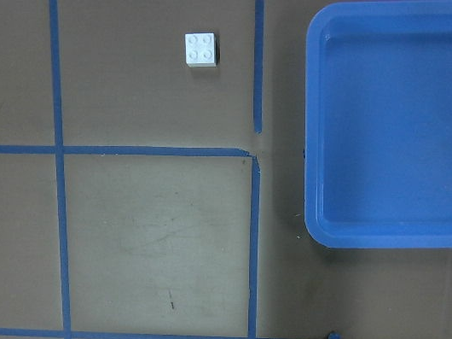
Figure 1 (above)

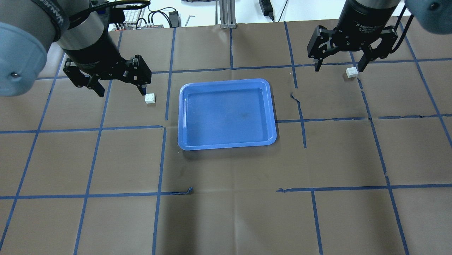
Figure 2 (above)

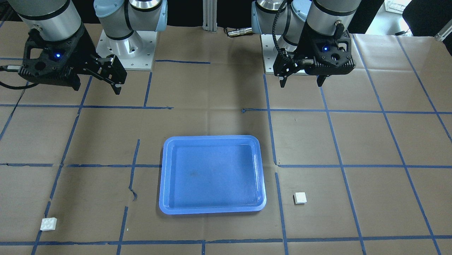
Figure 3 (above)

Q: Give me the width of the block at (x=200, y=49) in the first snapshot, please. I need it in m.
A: Best guess: 0.038 m.
